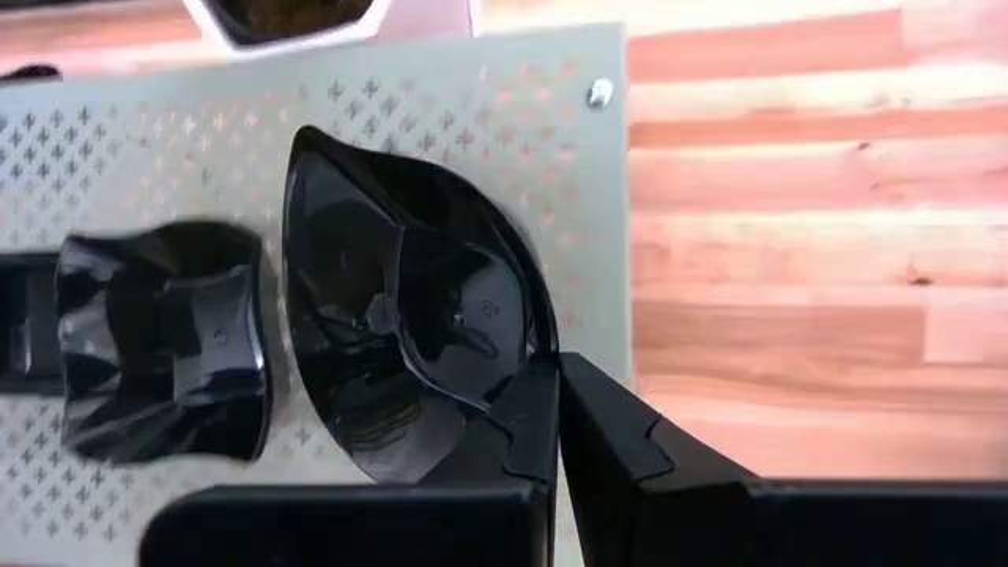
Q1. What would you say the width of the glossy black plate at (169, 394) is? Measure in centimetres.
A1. 7.9 cm

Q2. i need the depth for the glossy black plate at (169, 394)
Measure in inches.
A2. 7.9 in

